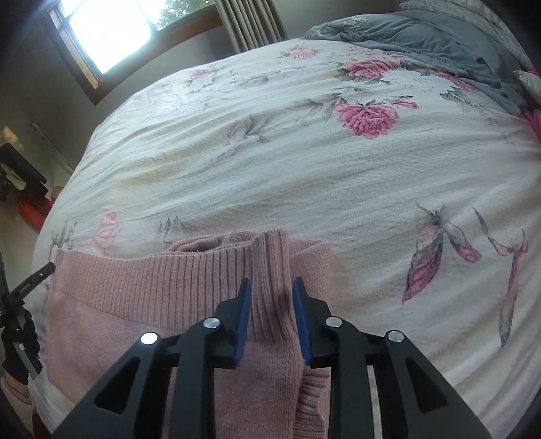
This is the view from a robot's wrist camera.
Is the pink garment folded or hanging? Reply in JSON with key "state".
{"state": "folded"}

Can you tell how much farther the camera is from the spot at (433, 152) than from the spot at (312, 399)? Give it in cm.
roughly 5.3 centimetres

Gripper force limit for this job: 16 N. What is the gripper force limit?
16 N

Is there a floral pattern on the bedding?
Yes, pink flowers.

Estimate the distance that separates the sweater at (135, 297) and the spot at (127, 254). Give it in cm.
roughly 8.3 centimetres

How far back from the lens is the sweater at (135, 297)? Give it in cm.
roughly 17.9 centimetres

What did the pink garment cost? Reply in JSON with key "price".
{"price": "can't tell from the photo"}

